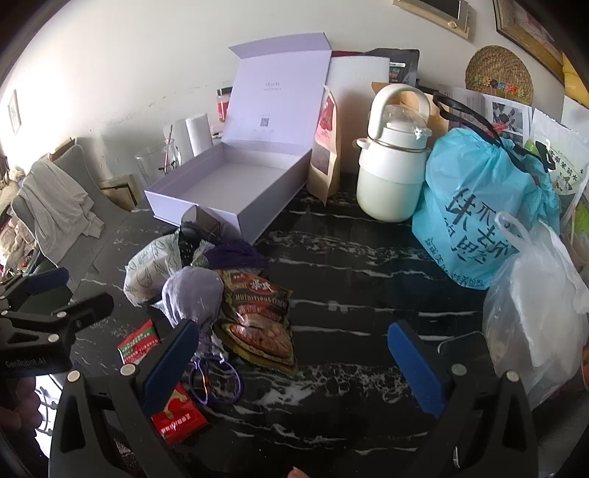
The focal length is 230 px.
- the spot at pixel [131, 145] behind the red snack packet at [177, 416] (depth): 535 millimetres
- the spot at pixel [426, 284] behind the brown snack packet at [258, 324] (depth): 70 millimetres
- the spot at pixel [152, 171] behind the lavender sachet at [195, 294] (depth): 170 millimetres
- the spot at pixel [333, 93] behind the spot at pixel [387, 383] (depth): 159 millimetres
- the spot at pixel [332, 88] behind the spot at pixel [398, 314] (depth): 109 millimetres
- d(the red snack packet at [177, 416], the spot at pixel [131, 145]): 980 millimetres
